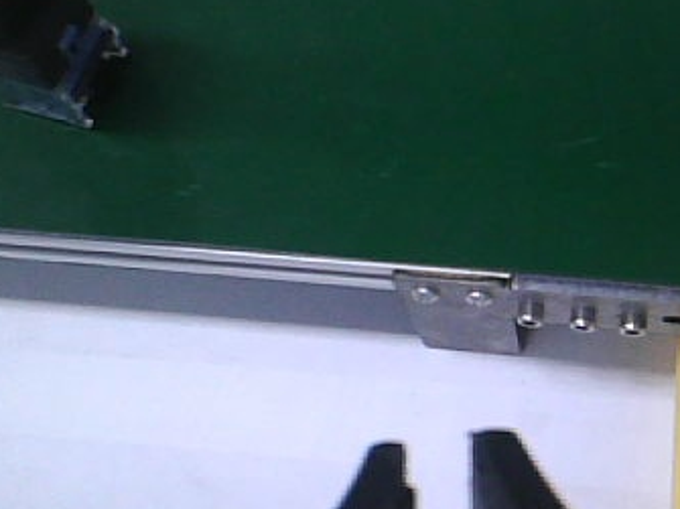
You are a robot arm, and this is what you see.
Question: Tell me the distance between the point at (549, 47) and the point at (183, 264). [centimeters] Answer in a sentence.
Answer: The 3D distance between the point at (549, 47) and the point at (183, 264) comes to 12.6 cm.

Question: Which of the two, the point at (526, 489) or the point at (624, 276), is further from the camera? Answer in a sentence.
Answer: In terms of distance to the camera, between the point at (526, 489) and the point at (624, 276) the larger belongs to the point at (624, 276).

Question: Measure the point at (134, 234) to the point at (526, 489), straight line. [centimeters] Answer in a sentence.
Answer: From the point at (134, 234) to the point at (526, 489) it is 22.0 cm.

